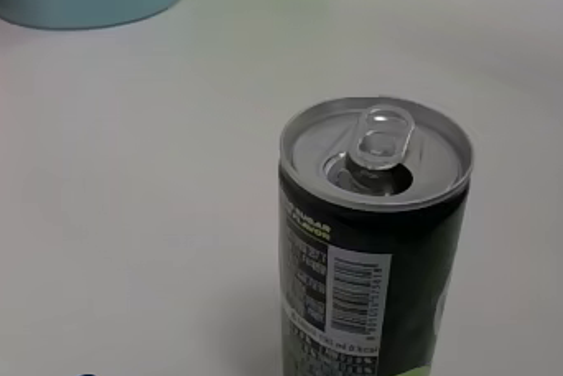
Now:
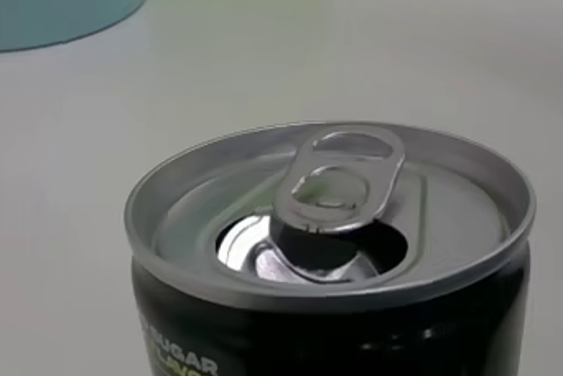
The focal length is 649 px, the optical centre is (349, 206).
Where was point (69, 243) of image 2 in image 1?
[152, 176]
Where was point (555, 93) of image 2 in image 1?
[518, 87]
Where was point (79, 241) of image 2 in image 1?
[160, 175]
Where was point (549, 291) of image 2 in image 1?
[499, 224]
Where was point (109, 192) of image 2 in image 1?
[177, 142]
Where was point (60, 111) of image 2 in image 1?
[129, 79]
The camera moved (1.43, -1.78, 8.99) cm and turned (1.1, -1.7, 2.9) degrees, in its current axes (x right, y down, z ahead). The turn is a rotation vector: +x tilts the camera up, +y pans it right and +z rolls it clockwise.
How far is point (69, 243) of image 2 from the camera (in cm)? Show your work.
Match in image 1: (152, 176)
Lens distortion: small
Corrected for the turn = (152, 176) rotated by (-1.1, 1.7, -2.9) degrees = (172, 198)
Shift in x = 172 − 69 = 103 px
Pixels from centre = 172 − 349 = -177 px
Depth = (focal length × move right − pixels from centre × move ahead) / shift = (649 × 1.43 − (-177) × 8.99) / 103 = (928.07 − (-1591.23)) / 103 = 2519.3 / 103 = 24.5 cm
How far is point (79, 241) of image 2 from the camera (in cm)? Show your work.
Match in image 1: (160, 175)
Lens distortion: small
Corrected for the turn = (160, 175) rotated by (-1.1, 1.7, -2.9) degrees = (180, 197)
Shift in x = 180 − 79 = 101 px
Pixels from centre = 180 − 349 = -169 px
Depth = (focal length × move right − pixels from centre × move ahead) / shift = (649 × 1.43 − (-169) × 8.99) / 101 = (928.07 − (-1519.31)) / 101 = 2447.38 / 101 = 24.2 cm
